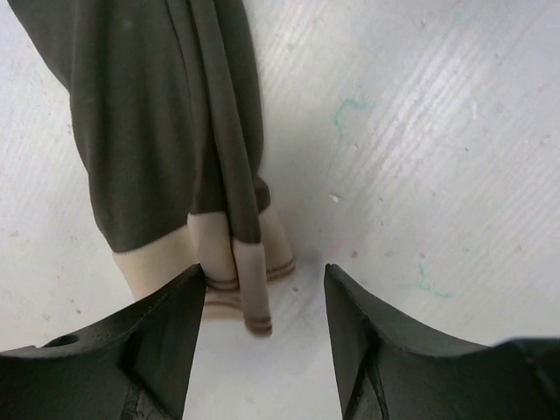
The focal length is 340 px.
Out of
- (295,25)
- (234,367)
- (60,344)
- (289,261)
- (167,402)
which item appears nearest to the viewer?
(60,344)

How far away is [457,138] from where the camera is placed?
0.145 metres

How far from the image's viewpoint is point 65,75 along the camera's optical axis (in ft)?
0.462

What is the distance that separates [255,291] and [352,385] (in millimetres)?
54

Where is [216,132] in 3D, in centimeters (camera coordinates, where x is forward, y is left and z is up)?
(13.0, 2.6, 3.1)

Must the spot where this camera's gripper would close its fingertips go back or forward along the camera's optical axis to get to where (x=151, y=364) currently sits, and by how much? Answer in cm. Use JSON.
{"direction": "back", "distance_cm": 6.5}

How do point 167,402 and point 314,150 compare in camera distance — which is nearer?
point 167,402

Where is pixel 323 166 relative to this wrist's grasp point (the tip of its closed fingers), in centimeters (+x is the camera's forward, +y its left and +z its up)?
(0.2, -2.5, 4.5)

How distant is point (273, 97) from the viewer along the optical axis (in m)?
0.143

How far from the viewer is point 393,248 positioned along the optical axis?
6.28 inches

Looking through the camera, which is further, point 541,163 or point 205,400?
point 205,400

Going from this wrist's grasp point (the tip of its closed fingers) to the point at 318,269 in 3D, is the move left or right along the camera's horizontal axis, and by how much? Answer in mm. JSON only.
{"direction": "right", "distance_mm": 24}

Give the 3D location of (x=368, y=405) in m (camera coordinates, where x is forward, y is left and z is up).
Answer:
(0.078, -0.019, -0.045)

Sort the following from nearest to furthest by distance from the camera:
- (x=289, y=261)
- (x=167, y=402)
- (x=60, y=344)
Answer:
1. (x=60, y=344)
2. (x=167, y=402)
3. (x=289, y=261)

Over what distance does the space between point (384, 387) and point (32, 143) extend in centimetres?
17.2

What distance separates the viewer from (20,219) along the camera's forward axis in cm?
16.2

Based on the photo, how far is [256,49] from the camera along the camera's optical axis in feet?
0.455

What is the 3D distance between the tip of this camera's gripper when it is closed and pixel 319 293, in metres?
0.034

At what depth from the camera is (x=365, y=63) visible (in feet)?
0.454

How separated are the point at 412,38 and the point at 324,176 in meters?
0.065

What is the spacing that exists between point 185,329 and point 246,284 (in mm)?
30

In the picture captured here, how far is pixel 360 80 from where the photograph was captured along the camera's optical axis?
14.0 centimetres

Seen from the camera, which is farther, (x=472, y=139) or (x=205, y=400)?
(x=205, y=400)

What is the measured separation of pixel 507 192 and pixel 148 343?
154 mm

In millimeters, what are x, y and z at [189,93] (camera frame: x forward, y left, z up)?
(133, 38, 47)

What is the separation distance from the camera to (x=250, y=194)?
132 mm

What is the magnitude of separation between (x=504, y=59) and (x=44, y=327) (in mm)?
252
